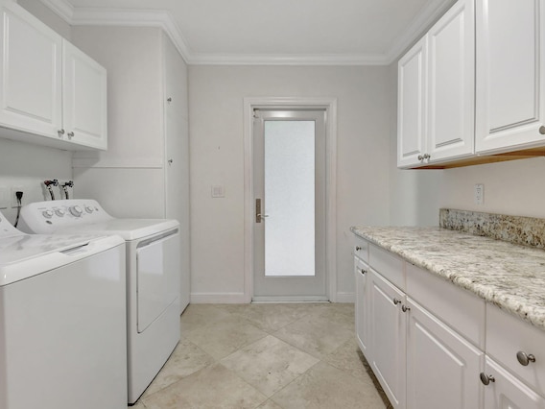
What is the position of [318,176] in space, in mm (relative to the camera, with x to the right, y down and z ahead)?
(490, -303, 3028)

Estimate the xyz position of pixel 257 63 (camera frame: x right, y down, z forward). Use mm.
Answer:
(-150, -1440, 2904)

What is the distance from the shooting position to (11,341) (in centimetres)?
88

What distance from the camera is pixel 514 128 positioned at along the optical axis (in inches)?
41.8

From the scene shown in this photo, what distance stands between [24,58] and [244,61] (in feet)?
6.15

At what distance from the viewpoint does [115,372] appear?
4.67 feet

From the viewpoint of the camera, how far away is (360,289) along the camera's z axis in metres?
1.88

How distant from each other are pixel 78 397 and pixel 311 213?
7.72ft

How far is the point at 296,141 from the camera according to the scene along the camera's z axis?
3.02m

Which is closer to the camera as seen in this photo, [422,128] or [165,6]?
[422,128]

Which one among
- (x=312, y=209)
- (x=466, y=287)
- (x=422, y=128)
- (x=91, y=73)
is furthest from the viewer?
(x=312, y=209)

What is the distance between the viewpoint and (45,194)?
6.56 ft

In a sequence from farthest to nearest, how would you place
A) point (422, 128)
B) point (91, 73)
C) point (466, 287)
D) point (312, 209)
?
point (312, 209) > point (91, 73) > point (422, 128) > point (466, 287)

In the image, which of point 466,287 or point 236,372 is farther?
point 236,372

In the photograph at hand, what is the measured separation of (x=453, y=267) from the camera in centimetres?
95

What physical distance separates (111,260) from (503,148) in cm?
180

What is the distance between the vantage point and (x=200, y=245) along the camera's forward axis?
9.71ft

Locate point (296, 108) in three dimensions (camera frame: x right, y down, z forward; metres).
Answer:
(0.25, -1.01, 2.97)

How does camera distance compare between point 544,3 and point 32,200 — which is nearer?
point 544,3

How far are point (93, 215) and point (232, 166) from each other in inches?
52.5

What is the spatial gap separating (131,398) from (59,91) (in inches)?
71.8

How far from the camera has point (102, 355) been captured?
1.32m

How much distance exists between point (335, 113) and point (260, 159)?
0.91 m
